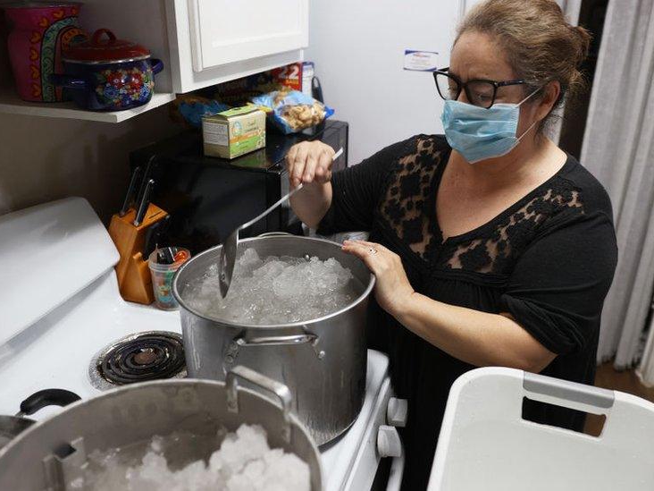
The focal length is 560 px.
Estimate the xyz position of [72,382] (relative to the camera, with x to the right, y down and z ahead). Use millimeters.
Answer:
(-459, 247, 1030)

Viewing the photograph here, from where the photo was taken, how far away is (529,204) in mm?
1011

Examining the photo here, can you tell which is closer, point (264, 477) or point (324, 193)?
point (264, 477)

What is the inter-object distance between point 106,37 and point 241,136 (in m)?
0.40

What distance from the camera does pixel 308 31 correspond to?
1.85 metres

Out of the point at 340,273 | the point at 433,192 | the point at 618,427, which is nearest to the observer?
the point at 618,427

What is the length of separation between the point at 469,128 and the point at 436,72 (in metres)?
0.12

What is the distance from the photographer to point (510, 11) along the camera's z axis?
3.12ft

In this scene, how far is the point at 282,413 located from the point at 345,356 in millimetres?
246

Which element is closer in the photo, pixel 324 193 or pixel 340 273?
pixel 340 273

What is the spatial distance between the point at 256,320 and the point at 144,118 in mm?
892

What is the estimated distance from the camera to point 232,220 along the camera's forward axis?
1364 mm

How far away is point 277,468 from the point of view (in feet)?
1.77

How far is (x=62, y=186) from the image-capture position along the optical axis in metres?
1.28

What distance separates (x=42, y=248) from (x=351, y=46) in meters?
1.18

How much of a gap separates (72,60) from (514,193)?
82 cm

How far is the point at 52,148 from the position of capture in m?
1.23

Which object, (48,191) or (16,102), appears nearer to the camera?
(16,102)

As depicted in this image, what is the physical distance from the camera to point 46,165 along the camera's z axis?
4.00ft

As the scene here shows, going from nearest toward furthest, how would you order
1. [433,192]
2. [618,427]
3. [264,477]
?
[264,477], [618,427], [433,192]

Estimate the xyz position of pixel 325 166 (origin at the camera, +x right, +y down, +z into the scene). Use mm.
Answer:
(-2, -166, 1184)

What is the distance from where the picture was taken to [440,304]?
3.16 ft

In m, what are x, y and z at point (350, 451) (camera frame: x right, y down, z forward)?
(0.04, 0.32, 0.86)
